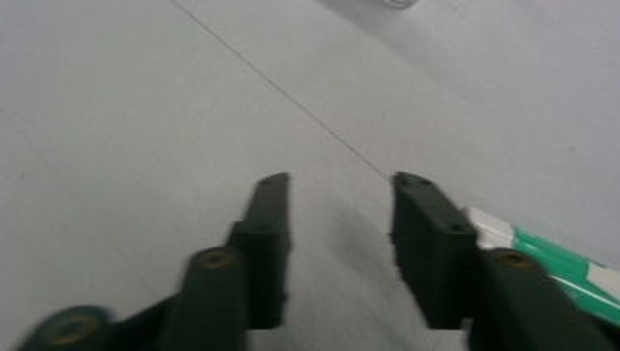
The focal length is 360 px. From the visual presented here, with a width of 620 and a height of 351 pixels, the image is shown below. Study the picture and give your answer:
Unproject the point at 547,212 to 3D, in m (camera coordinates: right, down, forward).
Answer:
(0.091, 0.014, 0.134)

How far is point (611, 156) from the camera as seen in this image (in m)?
0.141

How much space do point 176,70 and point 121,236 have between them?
0.250 feet

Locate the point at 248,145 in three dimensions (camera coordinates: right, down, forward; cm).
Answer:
(-2.6, -1.2, 14.7)

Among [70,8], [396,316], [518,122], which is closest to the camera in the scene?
[396,316]

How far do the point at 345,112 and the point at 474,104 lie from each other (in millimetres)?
55

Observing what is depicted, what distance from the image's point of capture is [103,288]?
5.10 inches

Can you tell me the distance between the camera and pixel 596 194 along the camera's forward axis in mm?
136

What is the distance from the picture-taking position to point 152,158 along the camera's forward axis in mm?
146

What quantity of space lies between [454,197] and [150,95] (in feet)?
0.445

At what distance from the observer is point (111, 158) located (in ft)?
0.482

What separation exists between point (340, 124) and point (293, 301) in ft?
0.239

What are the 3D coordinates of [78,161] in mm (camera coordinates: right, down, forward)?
(-97, -6, 147)

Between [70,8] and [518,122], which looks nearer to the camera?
[518,122]

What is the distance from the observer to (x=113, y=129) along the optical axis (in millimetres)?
152

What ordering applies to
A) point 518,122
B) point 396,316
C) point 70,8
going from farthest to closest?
point 70,8 > point 518,122 > point 396,316

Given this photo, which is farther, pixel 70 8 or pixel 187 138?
pixel 70 8

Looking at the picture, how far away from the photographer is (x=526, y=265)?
6.7 centimetres

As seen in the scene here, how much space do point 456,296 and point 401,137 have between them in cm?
8.4

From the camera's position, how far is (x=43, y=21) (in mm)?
172

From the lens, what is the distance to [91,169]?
146 millimetres

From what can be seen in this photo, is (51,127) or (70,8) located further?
(70,8)

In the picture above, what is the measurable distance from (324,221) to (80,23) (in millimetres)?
153
